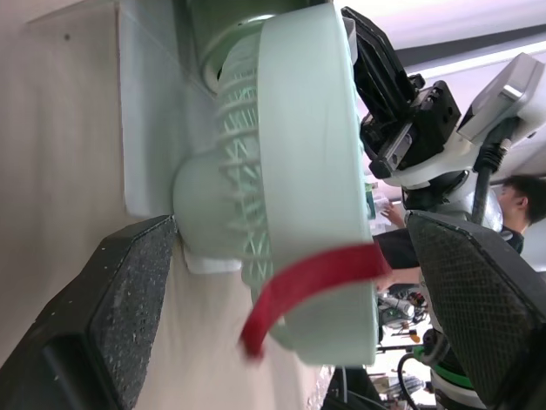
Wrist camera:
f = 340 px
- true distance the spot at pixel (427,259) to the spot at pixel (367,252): 1.9 centimetres.
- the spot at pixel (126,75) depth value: 12.0 centimetres.
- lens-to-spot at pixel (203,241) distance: 13.9 centimetres.
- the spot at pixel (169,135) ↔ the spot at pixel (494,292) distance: 12.4 centimetres.
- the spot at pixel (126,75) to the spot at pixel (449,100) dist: 18.5 centimetres.
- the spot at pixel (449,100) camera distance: 20.9 centimetres.
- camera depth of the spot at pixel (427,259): 8.9 centimetres.
